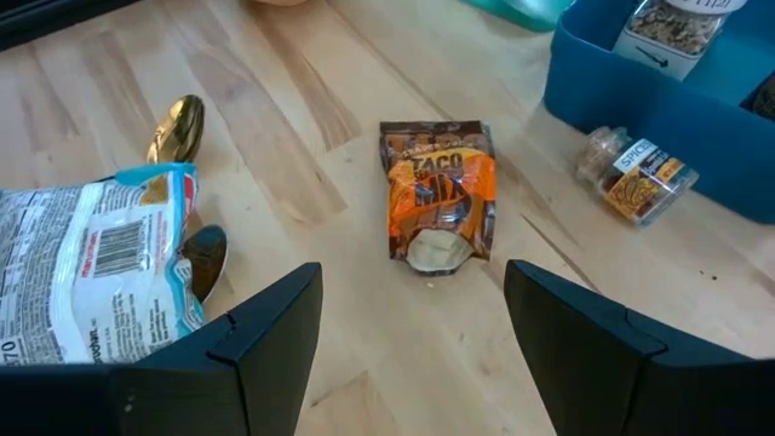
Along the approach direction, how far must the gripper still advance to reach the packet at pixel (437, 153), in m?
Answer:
0.174 m
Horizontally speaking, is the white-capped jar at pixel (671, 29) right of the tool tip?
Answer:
yes
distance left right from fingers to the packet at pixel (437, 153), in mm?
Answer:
right: 24 mm
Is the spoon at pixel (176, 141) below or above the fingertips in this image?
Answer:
above
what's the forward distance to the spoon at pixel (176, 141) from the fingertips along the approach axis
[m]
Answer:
0.174 m
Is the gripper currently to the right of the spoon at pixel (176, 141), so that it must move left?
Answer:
yes
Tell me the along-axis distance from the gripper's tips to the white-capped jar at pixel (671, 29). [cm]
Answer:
13.1 cm
